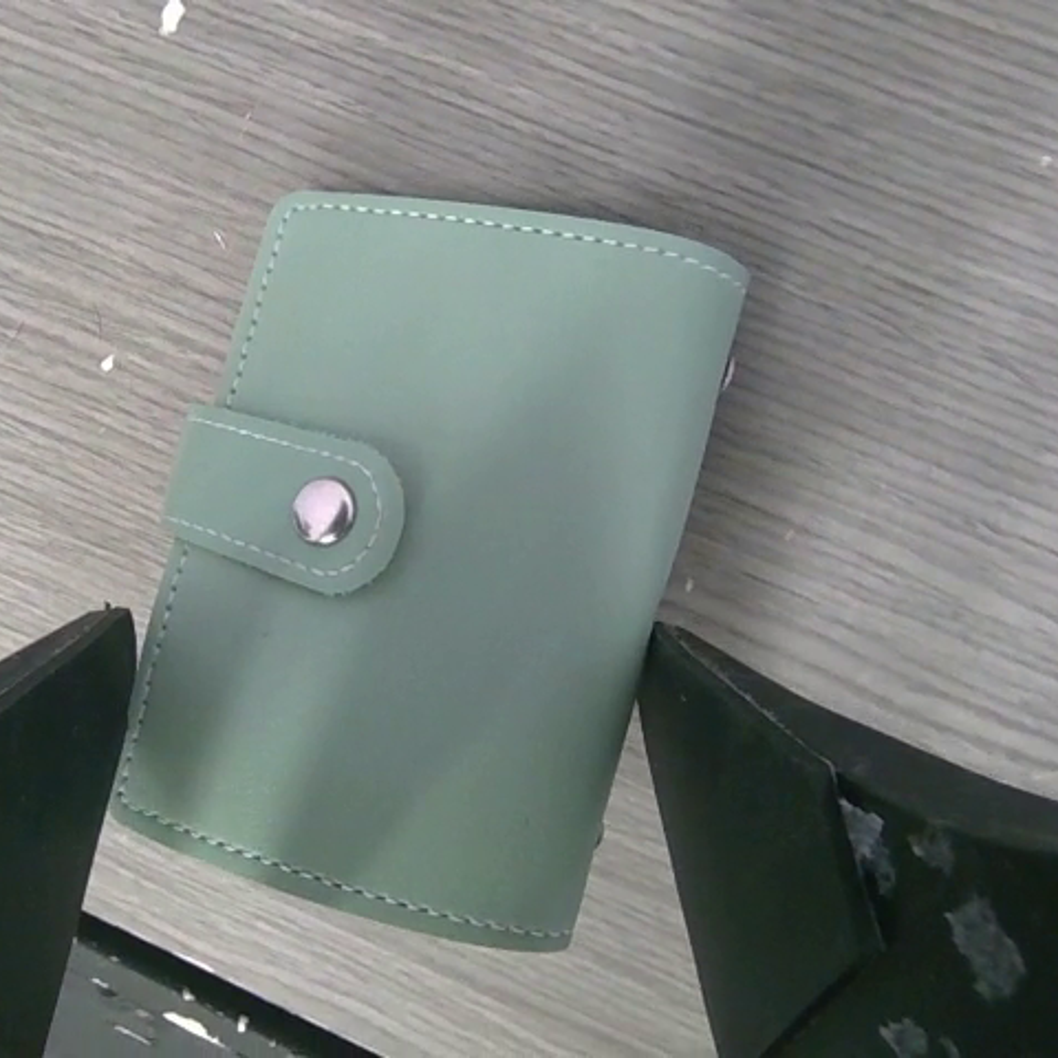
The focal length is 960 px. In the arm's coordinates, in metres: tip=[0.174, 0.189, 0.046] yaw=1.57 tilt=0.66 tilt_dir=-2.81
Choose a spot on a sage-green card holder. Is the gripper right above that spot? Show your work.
Sage-green card holder: pixel (439, 461)
Where the gripper would land: (376, 640)
Error right in the image: about 0.010 m
Error up in the image: about 0.030 m
Image right, in the arm's axes = (cos(yaw), sin(yaw)) = (cos(1.57), sin(1.57)) = (0.001, 1.000)
Image up, in the arm's axes = (-sin(yaw), cos(yaw)) = (-1.000, 0.001)
Move = error right * image right + error up * image up = 0.010 * (0.001, 1.000) + 0.030 * (-1.000, 0.001) = (-0.030, 0.010) m
Target = tip + move = (0.174, 0.189) + (-0.030, 0.010) = (0.144, 0.199) m
Distance to move = sqrt((-0.030)^2 + 0.010^2) = 0.032 m
Lined up (within 0.02 m)? 0.032 >= 0.02, so no
